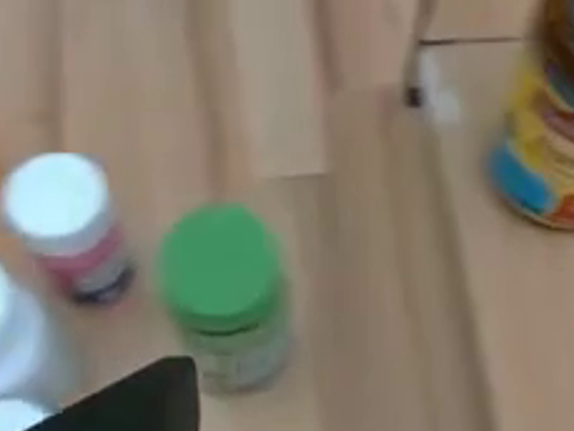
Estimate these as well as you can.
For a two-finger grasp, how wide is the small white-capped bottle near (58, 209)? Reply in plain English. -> I'd put it at 1.4in.
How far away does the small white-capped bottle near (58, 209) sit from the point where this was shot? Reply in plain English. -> I'd say 12.4in.
